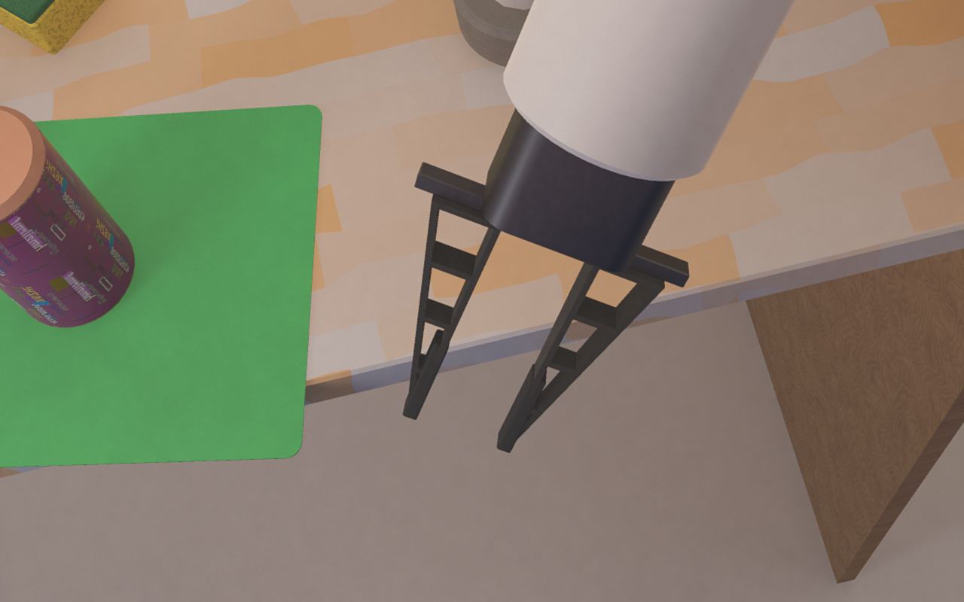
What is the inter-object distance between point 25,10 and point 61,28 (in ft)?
0.086

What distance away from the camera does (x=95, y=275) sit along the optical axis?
0.659 m

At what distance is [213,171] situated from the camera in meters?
0.719

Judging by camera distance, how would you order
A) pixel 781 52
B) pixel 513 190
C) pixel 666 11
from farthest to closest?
pixel 781 52 > pixel 513 190 > pixel 666 11

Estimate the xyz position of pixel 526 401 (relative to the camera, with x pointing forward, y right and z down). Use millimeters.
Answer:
(494, 17, 38)

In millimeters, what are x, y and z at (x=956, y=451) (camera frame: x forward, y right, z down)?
(1508, 550, 175)

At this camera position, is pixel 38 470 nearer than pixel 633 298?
No

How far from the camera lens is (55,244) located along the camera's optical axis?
2.034ft

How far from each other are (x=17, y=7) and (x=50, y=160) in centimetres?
18.0

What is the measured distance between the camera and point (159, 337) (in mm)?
682

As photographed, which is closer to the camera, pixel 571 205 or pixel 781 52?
pixel 571 205

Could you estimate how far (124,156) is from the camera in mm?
730

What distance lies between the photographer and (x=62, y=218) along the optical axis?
61.5 cm

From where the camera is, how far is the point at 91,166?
0.730 metres

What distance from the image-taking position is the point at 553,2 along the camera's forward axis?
15.64 inches

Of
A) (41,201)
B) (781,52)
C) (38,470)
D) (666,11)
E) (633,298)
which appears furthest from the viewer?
(38,470)

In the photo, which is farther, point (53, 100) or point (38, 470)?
point (38, 470)

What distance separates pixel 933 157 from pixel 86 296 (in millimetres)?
441

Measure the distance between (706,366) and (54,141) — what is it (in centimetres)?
100.5

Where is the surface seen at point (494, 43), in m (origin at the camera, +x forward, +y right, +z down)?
(0.703, 0.007, -0.139)

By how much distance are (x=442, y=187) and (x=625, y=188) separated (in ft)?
0.216

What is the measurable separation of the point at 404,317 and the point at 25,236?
0.188 metres

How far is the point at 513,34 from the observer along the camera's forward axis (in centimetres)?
69.3
